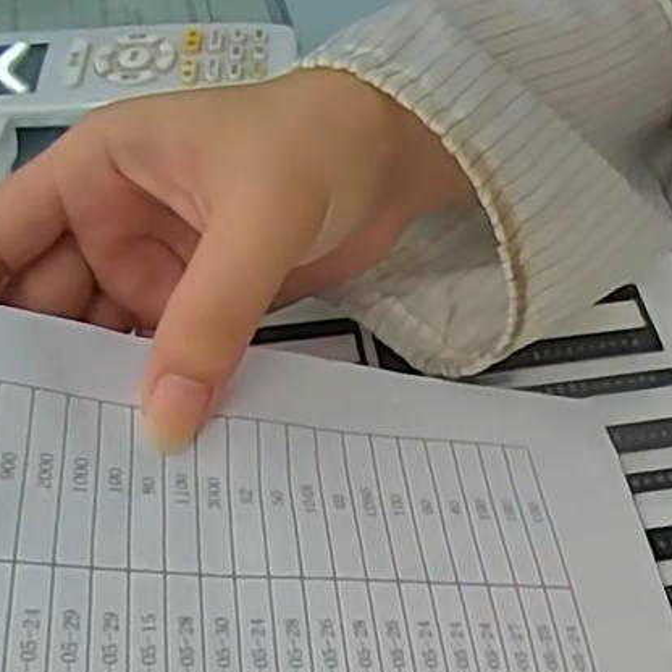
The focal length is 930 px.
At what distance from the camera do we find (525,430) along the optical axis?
0.848 feet

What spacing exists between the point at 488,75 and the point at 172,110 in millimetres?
85

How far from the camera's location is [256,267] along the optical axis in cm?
20.8

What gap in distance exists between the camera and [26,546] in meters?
0.19

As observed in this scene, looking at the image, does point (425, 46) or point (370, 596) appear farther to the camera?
point (425, 46)

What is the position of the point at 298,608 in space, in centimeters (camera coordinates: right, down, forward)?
(-0.8, 5.9, 20.1)

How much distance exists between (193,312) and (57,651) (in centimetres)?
7.4

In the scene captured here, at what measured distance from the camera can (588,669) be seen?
216 mm

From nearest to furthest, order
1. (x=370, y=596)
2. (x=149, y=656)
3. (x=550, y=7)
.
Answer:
(x=149, y=656), (x=370, y=596), (x=550, y=7)

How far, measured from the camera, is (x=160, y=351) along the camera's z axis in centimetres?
20.9

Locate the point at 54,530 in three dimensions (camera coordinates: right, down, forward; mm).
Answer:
(-58, 40, 191)

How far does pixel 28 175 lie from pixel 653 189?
0.25 metres

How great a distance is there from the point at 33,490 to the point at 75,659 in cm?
3.7

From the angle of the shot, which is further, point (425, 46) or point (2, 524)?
point (425, 46)

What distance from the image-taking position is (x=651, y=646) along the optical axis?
0.23m

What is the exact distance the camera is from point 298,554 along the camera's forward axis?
210 mm

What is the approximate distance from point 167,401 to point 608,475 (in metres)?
0.12

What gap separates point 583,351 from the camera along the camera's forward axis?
28.6cm

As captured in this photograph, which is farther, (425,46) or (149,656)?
(425,46)

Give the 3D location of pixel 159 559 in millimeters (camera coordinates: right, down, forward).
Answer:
(-38, 47, 197)

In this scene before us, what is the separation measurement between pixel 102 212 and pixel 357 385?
0.08 metres

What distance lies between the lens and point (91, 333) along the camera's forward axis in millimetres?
224

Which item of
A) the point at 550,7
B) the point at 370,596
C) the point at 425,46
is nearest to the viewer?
the point at 370,596
